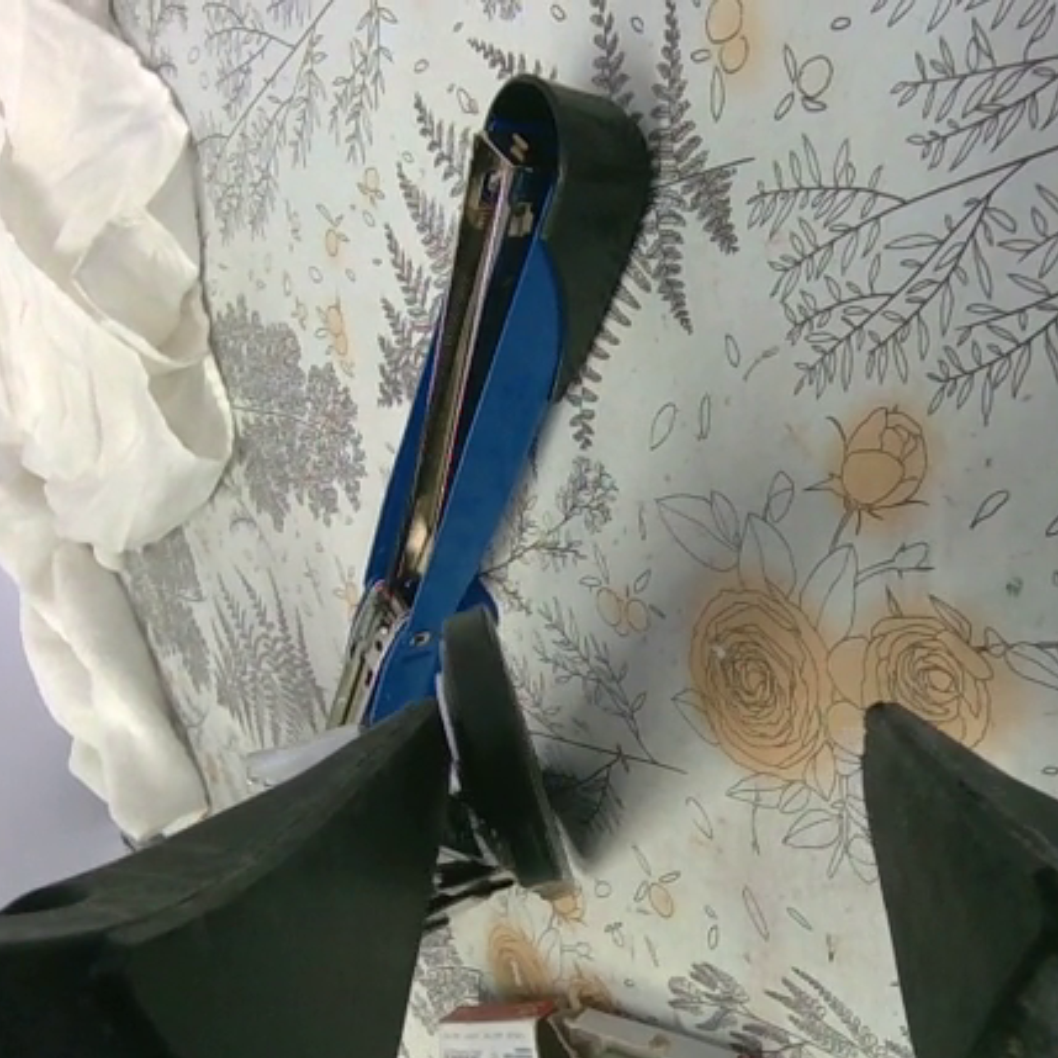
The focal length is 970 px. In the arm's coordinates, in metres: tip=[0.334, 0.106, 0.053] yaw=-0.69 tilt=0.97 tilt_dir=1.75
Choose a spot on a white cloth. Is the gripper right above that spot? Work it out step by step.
White cloth: pixel (40, 161)
Spot straight below the gripper: (854, 646)
Offset right in the image ≈ -0.409 m
Offset up in the image ≈ 0.119 m
Image right, in the arm's axes = (cos(yaw), sin(yaw)) = (cos(-0.69), sin(-0.69)) = (0.771, -0.637)
Image up, in the arm's axes = (-sin(yaw), cos(yaw)) = (0.637, 0.771)
Move = offset right * image right + offset up * image up = -0.409 * (0.771, -0.637) + 0.119 * (0.637, 0.771) = (-0.240, 0.352) m
New position = tip + move = (0.334, 0.106) + (-0.240, 0.352) = (0.094, 0.458) m
Distance to move = sqrt((-0.240)^2 + 0.352^2) = 0.426 m
Lined up (within 0.02 m)? 0.426 >= 0.02, so no
